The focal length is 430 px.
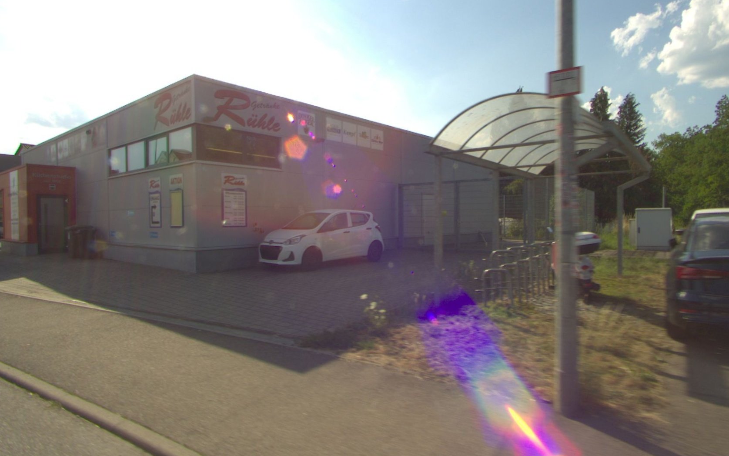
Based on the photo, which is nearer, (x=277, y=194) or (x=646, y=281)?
(x=646, y=281)

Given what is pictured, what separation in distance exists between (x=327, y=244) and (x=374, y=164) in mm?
5505

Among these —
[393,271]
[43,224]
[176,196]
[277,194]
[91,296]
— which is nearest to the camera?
[91,296]

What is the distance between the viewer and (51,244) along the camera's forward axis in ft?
53.4

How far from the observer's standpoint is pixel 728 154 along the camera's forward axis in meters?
57.6

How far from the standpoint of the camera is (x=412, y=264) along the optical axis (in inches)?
459

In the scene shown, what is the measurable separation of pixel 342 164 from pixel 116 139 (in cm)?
731

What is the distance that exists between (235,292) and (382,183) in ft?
28.8

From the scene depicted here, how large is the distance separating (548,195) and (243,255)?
10.2 m

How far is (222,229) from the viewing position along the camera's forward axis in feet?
36.5

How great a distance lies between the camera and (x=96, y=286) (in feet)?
31.7

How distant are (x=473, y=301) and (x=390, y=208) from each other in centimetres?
923

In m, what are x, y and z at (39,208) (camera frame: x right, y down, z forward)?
(-11.81, -0.68, 15.87)

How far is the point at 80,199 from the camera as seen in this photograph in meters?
16.6

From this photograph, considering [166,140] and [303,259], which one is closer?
[303,259]

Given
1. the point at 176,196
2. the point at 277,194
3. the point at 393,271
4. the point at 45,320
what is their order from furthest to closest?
the point at 277,194 → the point at 176,196 → the point at 393,271 → the point at 45,320

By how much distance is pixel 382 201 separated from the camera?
52.7 ft

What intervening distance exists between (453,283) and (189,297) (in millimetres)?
4968

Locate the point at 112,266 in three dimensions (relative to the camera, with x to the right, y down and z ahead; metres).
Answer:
(-7.04, 1.03, 12.16)

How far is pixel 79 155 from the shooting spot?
16.5 meters

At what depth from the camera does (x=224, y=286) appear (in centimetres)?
889

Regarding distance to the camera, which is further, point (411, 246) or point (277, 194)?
point (411, 246)

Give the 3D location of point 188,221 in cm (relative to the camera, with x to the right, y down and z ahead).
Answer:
(-443, -15, 1093)
